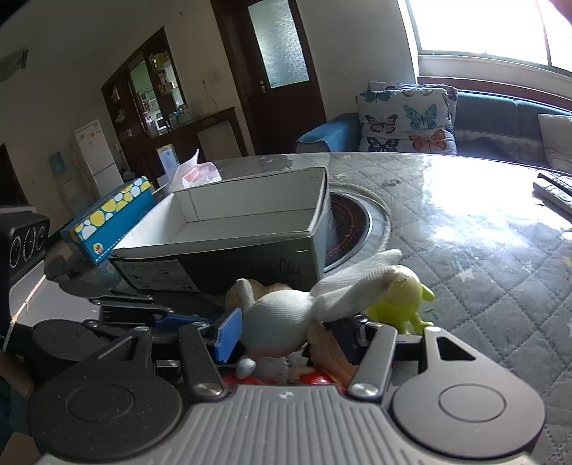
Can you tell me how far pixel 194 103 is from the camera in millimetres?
2599

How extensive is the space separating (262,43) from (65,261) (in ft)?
8.65

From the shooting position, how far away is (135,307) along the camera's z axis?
18.1 cm

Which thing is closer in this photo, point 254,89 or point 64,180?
point 254,89

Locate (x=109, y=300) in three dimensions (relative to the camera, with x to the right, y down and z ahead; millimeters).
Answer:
(-146, 44, 181)

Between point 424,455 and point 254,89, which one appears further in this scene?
point 254,89

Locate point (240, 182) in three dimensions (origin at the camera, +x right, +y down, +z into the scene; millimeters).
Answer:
(-76, -105, 422)

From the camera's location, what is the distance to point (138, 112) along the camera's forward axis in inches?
135.47

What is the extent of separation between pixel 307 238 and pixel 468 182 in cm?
35.3

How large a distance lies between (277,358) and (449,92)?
5.706 feet

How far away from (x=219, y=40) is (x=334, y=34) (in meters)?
1.18

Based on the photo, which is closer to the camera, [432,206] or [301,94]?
[432,206]

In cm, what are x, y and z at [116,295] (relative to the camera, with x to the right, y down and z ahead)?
(-14.4, 4.1, 18.8)

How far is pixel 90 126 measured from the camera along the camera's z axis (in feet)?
10.09

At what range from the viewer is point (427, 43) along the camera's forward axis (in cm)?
164.9

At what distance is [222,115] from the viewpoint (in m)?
2.37

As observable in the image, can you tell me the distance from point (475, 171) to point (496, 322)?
365 millimetres

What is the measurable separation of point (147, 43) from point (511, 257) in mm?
3902

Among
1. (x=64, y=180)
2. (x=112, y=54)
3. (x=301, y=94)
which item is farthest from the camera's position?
(x=64, y=180)

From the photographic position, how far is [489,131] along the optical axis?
1222mm

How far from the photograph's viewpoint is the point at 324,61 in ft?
5.57

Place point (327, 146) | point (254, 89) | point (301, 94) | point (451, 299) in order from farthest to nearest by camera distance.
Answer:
point (254, 89)
point (301, 94)
point (327, 146)
point (451, 299)

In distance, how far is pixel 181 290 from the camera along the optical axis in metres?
0.32
